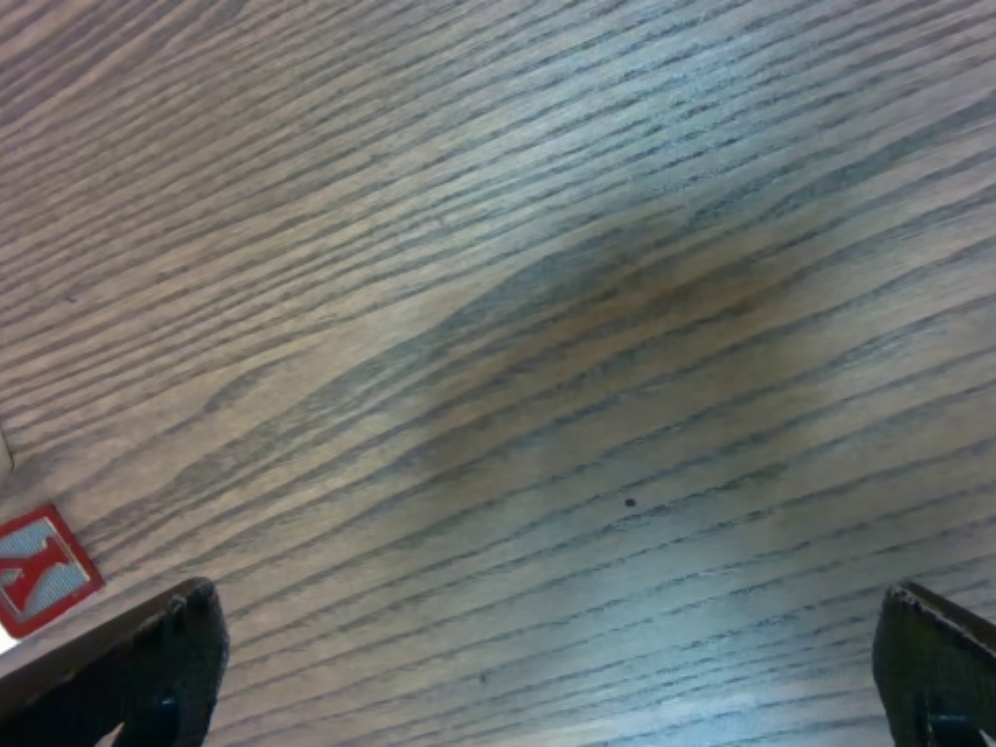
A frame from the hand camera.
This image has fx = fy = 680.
To line up with the red-bordered block, the gripper must shift left.
The axial distance from the jaws to the red-bordered block is 7 cm.
